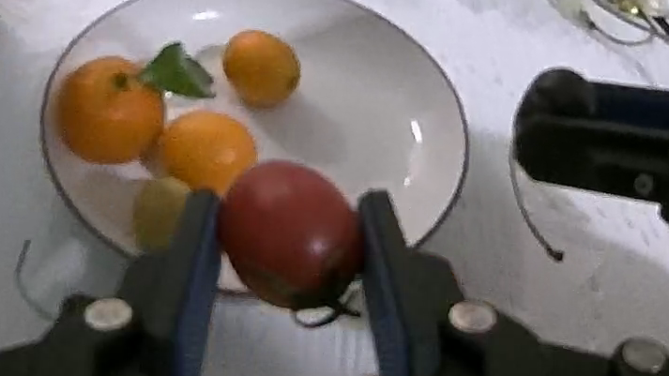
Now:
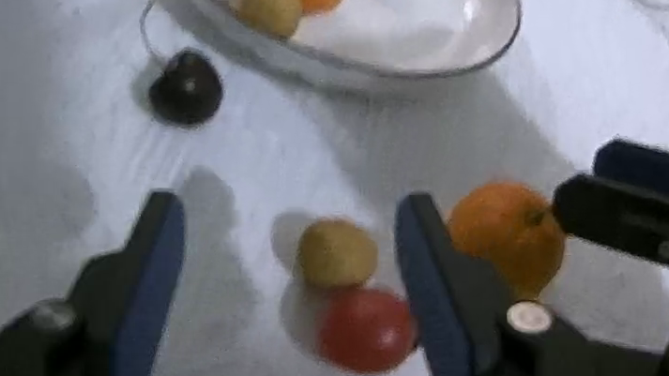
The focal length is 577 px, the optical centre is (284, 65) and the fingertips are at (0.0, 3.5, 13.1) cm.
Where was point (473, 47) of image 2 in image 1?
[414, 196]
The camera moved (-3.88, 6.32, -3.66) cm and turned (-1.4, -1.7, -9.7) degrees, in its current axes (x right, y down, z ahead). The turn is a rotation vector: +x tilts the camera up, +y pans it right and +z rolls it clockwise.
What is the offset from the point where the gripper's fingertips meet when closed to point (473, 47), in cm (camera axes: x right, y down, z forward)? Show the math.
In image 1: (414, 196)
Lens distortion: small
With the camera's turn undone = (414, 196) rotated by (1.4, 1.7, 9.7) degrees = (408, 204)
Parallax in y = 204 − 47 = 157 px
Pixels from centre = 204 − 65 = 139 px
Depth = (focal length × move down − pixels from centre × move ahead) / parallax = (577 × 6.32 − 139 × (-3.66)) / 157 = (3646.64 − (-508.74)) / 157 = 4155.38 / 157 = 26.5 cm
Right of the camera ≈ 9.0 cm
Down from the camera ≈ -0.9 cm
From the fingertips = (right, down, depth) − fingertips = (9.0, -0.9, 26.5) − (0.0, 3.5, 13.1) = (9.0, -4.4, 13.4) cm
If I closed now, would that point be between the fingertips? no
